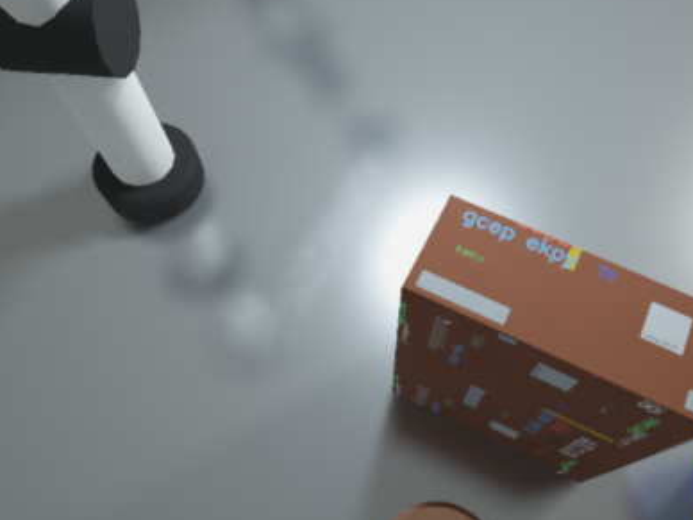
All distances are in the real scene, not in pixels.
line length the point at (417, 56) to the point at (125, 202): 12.5 in
the point at (159, 102) depth value: 24.3 in
depth at the point at (38, 183): 22.9 in
depth gap the point at (417, 56) vs the point at (411, 410): 6.3 in
the box near (556, 347) z-depth: 11.0 in
